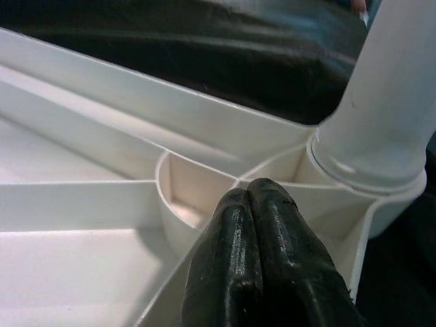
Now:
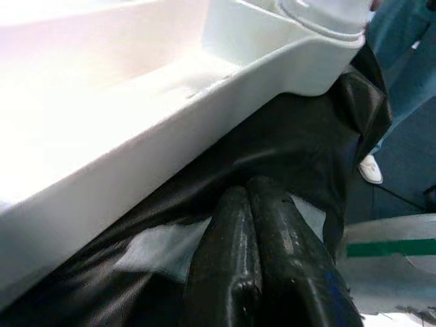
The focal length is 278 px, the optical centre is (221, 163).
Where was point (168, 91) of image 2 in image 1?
hidden
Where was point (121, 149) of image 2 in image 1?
moved
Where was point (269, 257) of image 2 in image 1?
on the gripper
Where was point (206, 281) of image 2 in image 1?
on the gripper
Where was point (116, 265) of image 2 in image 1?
out of view
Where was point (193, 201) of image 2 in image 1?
out of view
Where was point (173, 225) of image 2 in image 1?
out of view
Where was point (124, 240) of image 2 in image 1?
out of view
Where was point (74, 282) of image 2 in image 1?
out of view
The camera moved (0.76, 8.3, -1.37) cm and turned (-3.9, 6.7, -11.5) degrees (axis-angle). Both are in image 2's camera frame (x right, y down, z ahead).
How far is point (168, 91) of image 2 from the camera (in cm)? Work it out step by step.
In image 1: hidden, so can't triangulate
Depth by eye ≈ 15.3 cm
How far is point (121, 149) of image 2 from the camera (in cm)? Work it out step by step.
In image 1: it moved, so can't triangulate
Depth by eye ≈ 6.5 cm
